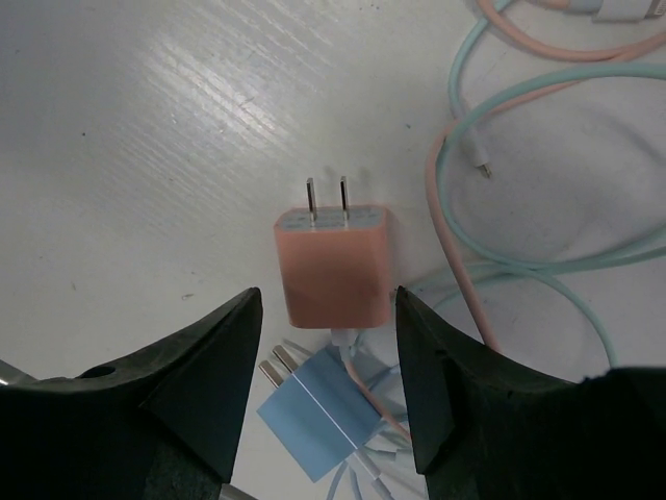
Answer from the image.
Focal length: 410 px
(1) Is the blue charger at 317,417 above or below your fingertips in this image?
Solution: below
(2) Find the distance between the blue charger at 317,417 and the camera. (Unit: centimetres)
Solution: 17.8 cm
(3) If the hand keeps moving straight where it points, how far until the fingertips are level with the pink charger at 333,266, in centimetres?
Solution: 0.7 cm
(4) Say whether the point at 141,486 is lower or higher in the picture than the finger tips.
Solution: lower
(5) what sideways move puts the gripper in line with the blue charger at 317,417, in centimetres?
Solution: left: 0.5 cm
